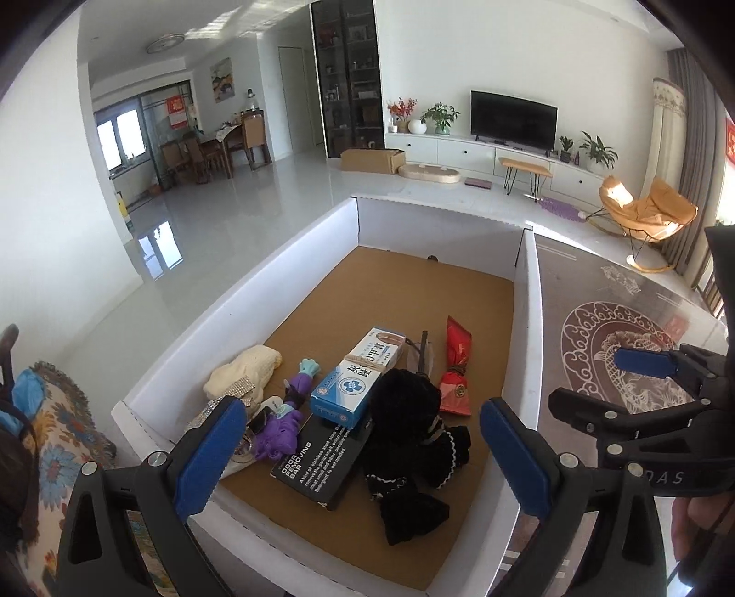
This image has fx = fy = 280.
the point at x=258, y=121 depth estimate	316.8 cm.
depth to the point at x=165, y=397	22.4 cm.
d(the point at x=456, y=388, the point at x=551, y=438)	12.3 cm.
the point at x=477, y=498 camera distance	18.8 cm.
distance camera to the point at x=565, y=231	162.8 cm.
